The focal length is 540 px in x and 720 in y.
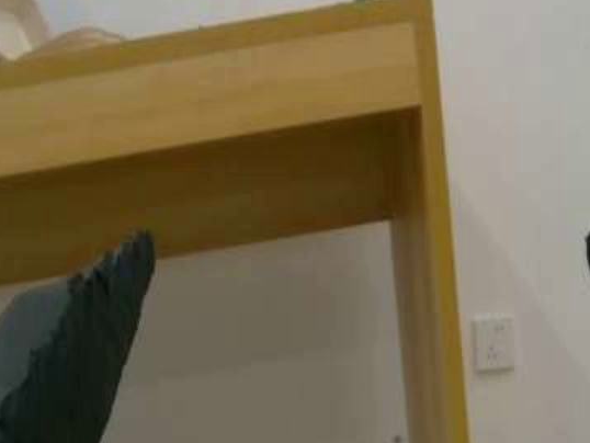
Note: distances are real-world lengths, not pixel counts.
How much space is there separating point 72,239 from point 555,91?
1005 millimetres

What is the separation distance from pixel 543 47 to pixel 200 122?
77.5 centimetres

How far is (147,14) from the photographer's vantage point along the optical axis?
1129 mm

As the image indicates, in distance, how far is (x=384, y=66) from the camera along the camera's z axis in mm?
613

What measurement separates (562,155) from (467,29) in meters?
0.283

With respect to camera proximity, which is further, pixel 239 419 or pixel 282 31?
pixel 239 419

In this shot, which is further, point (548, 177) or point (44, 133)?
point (548, 177)

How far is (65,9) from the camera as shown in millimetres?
1137

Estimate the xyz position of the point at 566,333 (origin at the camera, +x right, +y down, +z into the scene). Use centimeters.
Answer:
(59.0, 18.3, 111.1)

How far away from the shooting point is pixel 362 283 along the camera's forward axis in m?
1.157

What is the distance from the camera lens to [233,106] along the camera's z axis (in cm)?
67.4

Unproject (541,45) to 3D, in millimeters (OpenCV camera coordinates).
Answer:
(514, -275, 1089)

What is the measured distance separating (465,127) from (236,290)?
554 mm

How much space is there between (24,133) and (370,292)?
70.8 cm

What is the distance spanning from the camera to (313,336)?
116.5 centimetres

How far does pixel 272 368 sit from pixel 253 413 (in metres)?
0.086

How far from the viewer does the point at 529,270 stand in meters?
1.112

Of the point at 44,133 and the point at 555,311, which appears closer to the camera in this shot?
the point at 44,133

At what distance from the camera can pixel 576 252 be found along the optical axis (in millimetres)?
1097

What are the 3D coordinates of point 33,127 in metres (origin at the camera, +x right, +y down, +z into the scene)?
(-0.330, -0.088, 0.705)

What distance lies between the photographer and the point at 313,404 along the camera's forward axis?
1.166m
